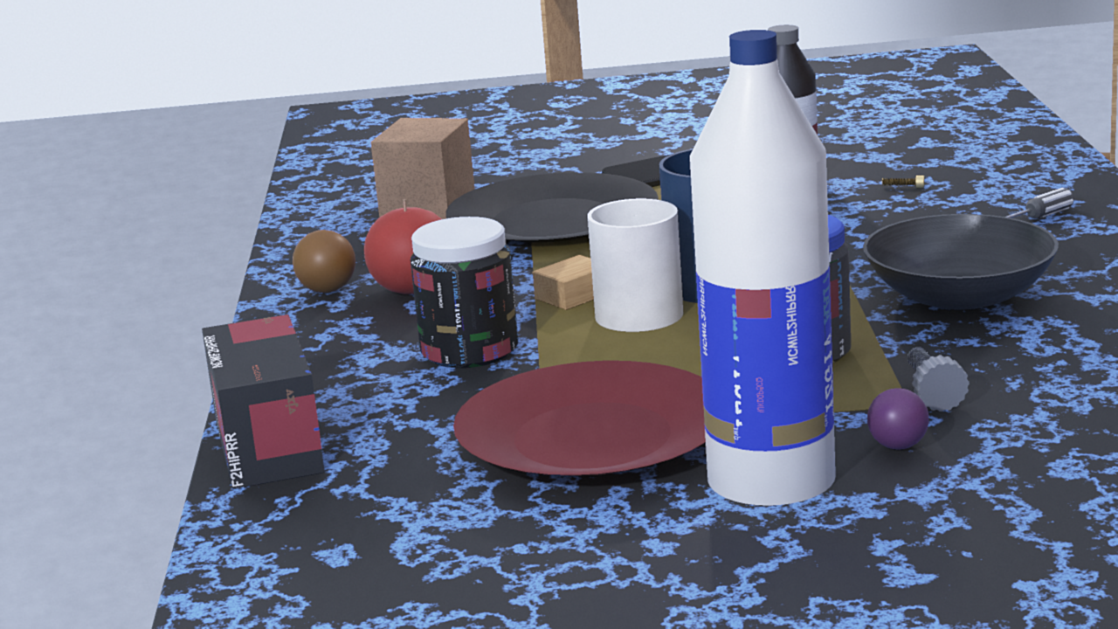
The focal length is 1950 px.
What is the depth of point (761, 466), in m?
1.301
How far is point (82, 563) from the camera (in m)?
3.298
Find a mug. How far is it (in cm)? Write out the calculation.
Pixel: (636, 265)
Edges: (591, 267), (679, 262)
Apparent size = sqrt((679 - 591)**2 + (267 - 262)**2) = 88 px
Real size ~ 7.3 cm
Distance = focal length * real size / apparent size = 1950 * 7.3 / 88 = 161.8 cm
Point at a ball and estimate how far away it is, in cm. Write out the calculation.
Pixel: (898, 418)
Edges: (867, 418), (928, 418)
Apparent size = 928 - 867 = 61 px
Real size ~ 4.1 cm
Distance = focal length * real size / apparent size = 1950 * 4.1 / 61 = 131.1 cm
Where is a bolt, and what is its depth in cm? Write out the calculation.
Pixel: (937, 380)
Edges: (915, 393), (954, 360)
Apparent size = sqrt((954 - 915)**2 + (393 - 360)**2) = 51 px
Real size ~ 3.7 cm
Distance = focal length * real size / apparent size = 1950 * 3.7 / 51 = 141.5 cm
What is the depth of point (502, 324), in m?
1.572
